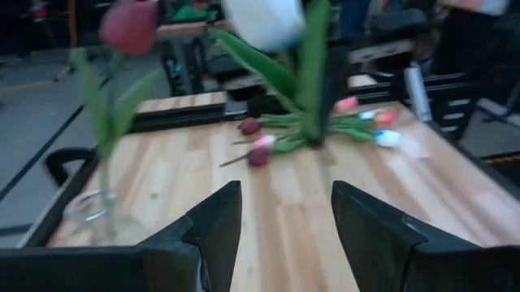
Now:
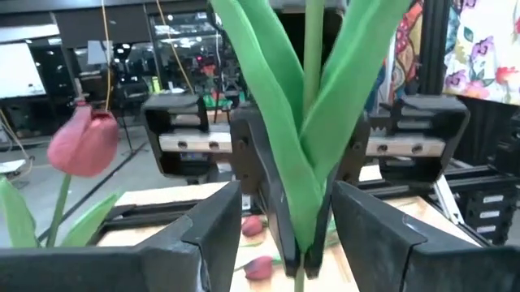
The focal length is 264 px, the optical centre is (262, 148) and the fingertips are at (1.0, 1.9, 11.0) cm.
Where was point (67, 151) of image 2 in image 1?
[121, 28]
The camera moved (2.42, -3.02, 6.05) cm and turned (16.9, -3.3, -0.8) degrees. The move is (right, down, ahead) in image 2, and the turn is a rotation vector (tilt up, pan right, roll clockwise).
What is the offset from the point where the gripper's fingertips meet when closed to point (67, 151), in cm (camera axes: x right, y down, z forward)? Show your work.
Match in image 1: (121, 28)
Lens distortion: small
Corrected for the turn = (121, 28) rotated by (-16.9, 3.3, 0.8) degrees = (151, 113)
Disparity in x = 151 - 67 = 84 px
Pixels from centre = 151 - 262 = -111 px
Depth = (focal length × move right - pixels from centre × move ahead) / disparity = (264 × 2.42 - (-111) × 6.05) / 84 = (638.88 - (-671.55)) / 84 = 1310.43 / 84 = 15.6 cm
Right of the camera ≈ -11.7 cm
Down from the camera ≈ 0.2 cm
From the fingertips = (right, down, depth) - fingertips = (-11.7, 0.2, 15.6) - (1.0, 1.9, 11.0) = (-12.7, -1.7, 4.6) cm
Between the fingers? no
